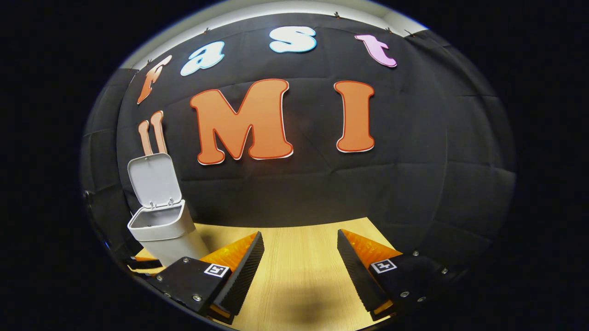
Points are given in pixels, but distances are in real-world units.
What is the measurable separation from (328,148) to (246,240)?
1.388 ft

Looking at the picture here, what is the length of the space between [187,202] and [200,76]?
605mm

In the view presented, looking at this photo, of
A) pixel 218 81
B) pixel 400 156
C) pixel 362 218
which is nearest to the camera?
pixel 218 81

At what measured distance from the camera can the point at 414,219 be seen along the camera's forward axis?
0.622 meters

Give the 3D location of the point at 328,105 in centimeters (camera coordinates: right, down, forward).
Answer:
(10.7, -23.6, 43.1)

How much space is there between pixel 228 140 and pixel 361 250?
0.484 m

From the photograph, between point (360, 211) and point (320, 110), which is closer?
point (320, 110)

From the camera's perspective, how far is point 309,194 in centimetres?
53.7

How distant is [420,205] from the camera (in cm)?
59.4

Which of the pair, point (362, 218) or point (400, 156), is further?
point (362, 218)

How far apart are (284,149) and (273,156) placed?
0.152ft

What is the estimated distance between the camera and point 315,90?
41.2 centimetres

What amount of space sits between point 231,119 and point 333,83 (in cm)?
36.5

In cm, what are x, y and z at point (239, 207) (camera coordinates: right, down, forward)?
(-22.4, 17.1, 54.5)

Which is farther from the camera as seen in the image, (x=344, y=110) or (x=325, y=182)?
(x=325, y=182)

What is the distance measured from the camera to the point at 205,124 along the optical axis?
0.423 metres

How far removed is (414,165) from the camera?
20.57 inches

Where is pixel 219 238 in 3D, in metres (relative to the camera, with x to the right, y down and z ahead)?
(-0.318, 0.333, 0.503)

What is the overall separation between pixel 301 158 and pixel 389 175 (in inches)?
15.03

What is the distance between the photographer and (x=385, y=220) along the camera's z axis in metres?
0.617

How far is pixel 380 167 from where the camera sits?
517 millimetres

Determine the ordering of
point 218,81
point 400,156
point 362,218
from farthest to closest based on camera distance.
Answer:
1. point 362,218
2. point 400,156
3. point 218,81

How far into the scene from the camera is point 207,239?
19.21 inches
